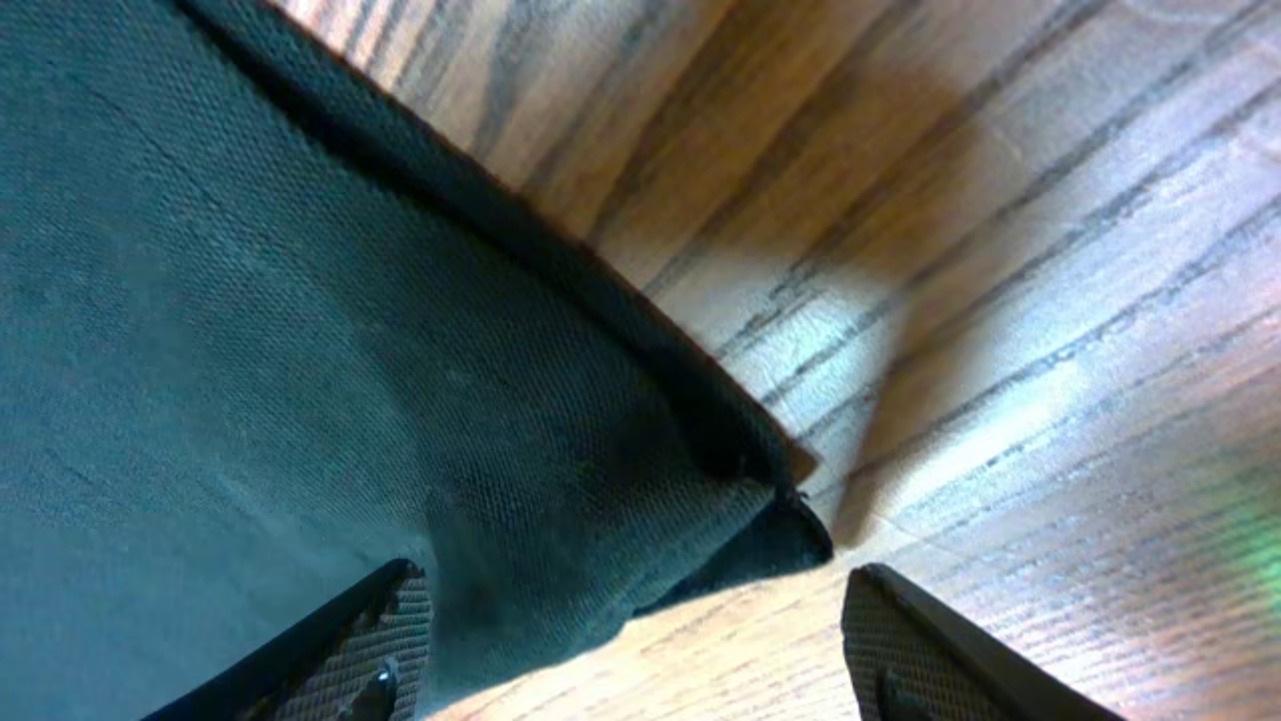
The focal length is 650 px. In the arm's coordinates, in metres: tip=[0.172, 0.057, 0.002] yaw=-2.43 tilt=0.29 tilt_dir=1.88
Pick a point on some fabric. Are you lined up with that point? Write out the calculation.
Fabric: at (335, 381)
Spot straight below the gripper: (636, 574)
Offset right in the image ~ -0.045 m
Offset up in the image ~ 0.026 m
Image right, in the arm's axes = (cos(yaw), sin(yaw)) = (cos(-2.43), sin(-2.43)) = (-0.757, -0.653)
Image up, in the arm's axes = (-sin(yaw), cos(yaw)) = (0.653, -0.757)
Move = offset right * image right + offset up * image up = -0.045 * (-0.757, -0.653) + 0.026 * (0.653, -0.757) = (0.051, 0.010) m
Target = tip + move = (0.172, 0.057) + (0.051, 0.010) = (0.223, 0.067) m
Length of the move = sqrt(0.051**2 + 0.010**2) = 0.052 m
Lined up (within 0.02 m)? 0.052 >= 0.02, so no
